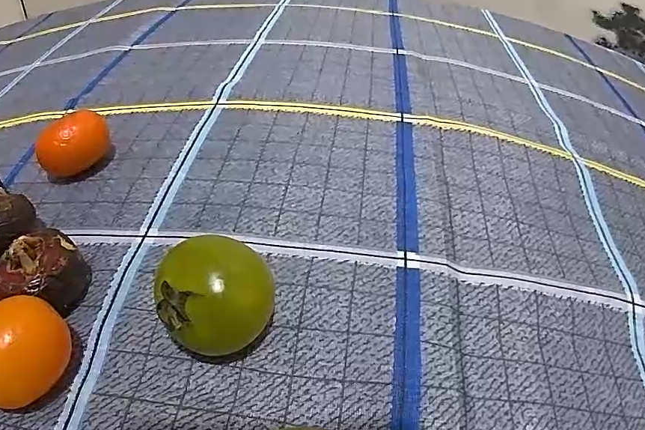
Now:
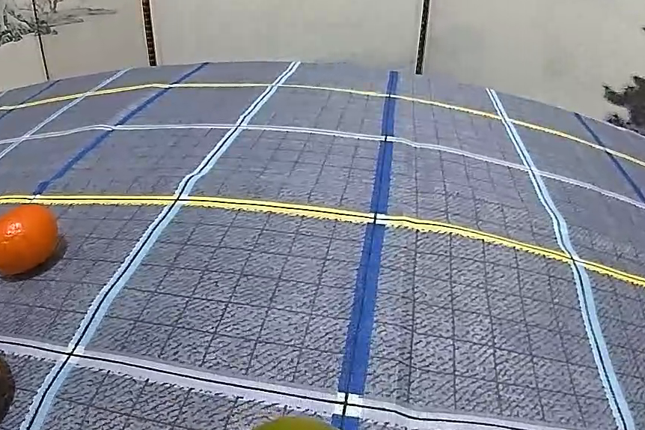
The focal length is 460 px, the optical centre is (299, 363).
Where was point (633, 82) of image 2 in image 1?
[621, 8]
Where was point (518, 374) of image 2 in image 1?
[540, 243]
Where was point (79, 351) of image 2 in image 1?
[153, 233]
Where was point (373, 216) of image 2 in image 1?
[400, 116]
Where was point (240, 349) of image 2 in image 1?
[307, 221]
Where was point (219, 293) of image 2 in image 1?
[277, 178]
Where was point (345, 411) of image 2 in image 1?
[406, 264]
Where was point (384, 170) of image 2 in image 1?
[401, 78]
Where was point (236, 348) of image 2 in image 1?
[303, 220]
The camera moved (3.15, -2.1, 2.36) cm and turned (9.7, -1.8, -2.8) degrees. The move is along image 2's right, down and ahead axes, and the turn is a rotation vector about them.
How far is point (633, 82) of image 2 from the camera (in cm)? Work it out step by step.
Match in image 1: (621, 8)
Lens distortion: too large to triangulate
Depth by eye ≈ 47.7 cm
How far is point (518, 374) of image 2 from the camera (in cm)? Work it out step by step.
Match in image 1: (540, 243)
Lens distortion: too large to triangulate
Depth by eye ≈ 15.4 cm
